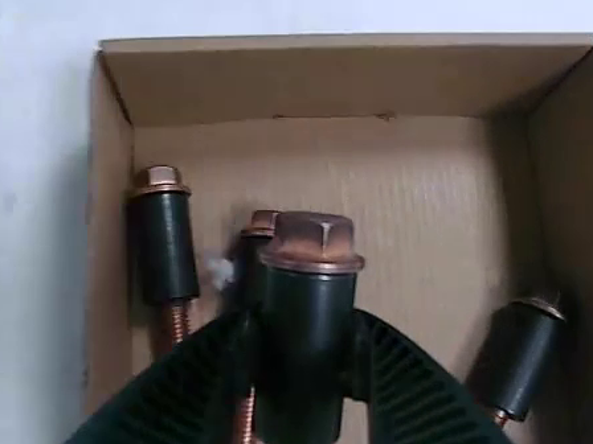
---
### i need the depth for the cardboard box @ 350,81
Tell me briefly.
That's 7.6 inches.

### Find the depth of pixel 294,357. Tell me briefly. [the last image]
Maybe 4.8 inches.

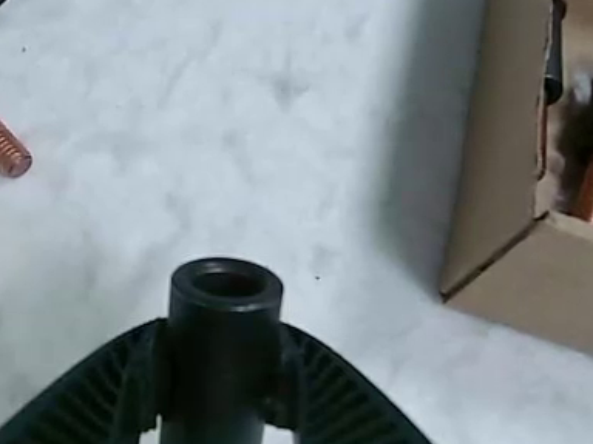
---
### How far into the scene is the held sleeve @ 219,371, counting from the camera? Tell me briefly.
It's 4.7 inches away.

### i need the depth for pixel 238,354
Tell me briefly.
4.7 inches or so.

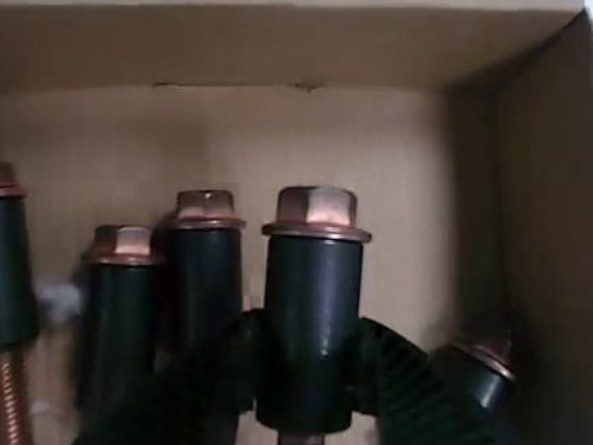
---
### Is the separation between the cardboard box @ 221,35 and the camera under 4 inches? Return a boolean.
False

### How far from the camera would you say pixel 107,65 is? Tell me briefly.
Close to 6.2 inches.

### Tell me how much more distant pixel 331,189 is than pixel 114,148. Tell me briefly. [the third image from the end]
1.1 inches.

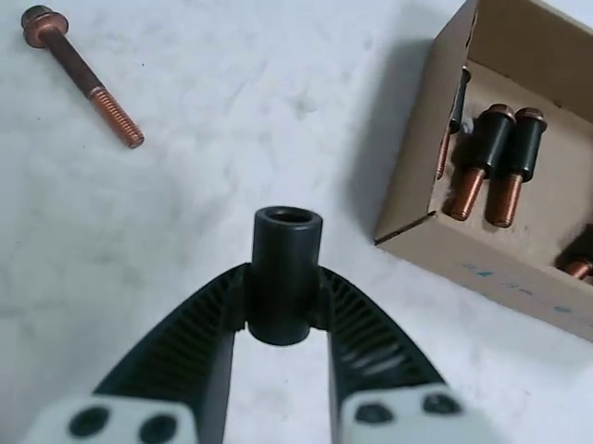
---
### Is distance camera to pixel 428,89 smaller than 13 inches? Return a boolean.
True

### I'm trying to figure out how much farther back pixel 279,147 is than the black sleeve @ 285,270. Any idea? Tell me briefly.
My estimate is 3.8 inches.

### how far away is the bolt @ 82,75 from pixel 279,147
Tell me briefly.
I get 3.8 inches.

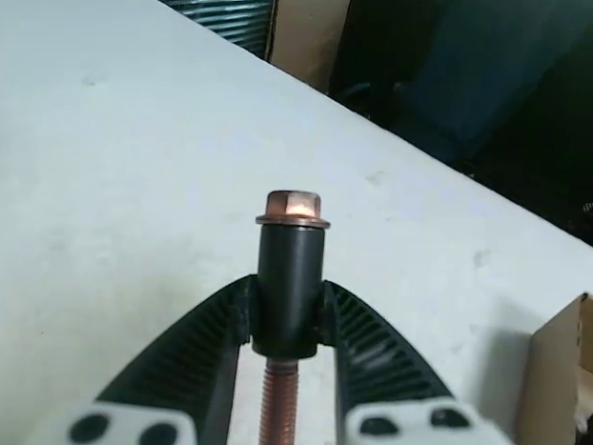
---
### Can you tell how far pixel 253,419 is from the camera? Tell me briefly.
Looks like 7.9 inches.

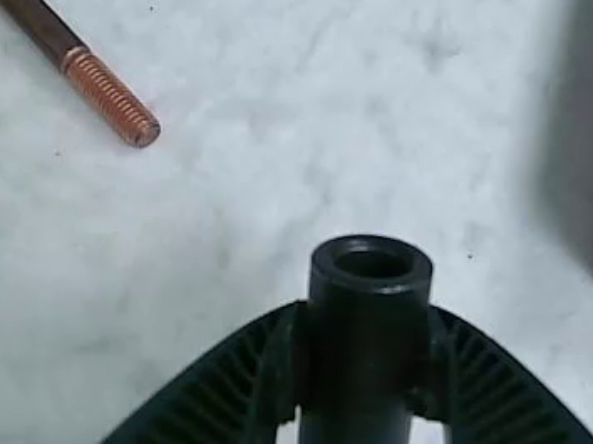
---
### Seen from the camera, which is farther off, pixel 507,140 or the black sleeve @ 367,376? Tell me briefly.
Farther: pixel 507,140

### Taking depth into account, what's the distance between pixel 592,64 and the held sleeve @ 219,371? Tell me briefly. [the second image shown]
Just about 7.6 inches.

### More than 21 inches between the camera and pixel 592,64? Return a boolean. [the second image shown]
False

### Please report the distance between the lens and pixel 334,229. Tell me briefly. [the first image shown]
Around 4.8 inches.

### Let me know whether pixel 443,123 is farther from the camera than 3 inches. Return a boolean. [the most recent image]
True

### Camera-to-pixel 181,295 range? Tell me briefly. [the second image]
Around 4.7 inches.

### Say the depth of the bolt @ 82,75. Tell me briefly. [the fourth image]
I'd say 7.5 inches.

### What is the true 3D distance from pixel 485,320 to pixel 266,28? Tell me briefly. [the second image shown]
~4.6 inches

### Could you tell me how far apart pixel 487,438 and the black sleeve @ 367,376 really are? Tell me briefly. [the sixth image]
Roughly 1.1 inches in a straight line.

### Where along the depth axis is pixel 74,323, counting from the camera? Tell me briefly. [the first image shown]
7.7 inches or so.

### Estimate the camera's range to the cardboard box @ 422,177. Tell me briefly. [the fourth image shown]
Around 7.4 inches.

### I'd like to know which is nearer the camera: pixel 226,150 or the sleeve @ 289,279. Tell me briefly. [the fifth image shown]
The sleeve @ 289,279, I think.

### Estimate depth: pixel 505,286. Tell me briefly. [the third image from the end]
It's 7.6 inches away.

